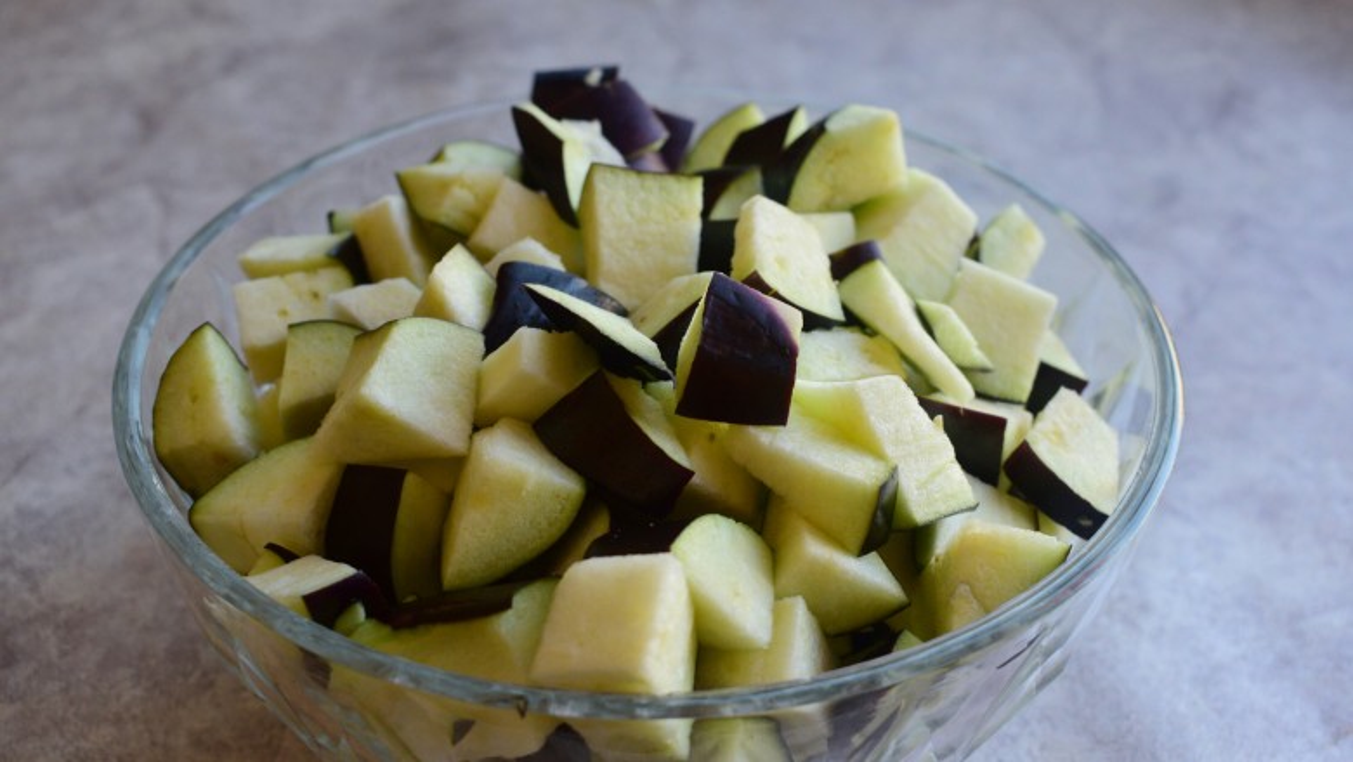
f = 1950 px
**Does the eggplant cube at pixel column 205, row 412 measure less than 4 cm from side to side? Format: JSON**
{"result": true}

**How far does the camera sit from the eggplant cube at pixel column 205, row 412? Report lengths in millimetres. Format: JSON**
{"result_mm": 444}

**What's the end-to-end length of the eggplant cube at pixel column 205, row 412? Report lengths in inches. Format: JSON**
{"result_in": 1.5}

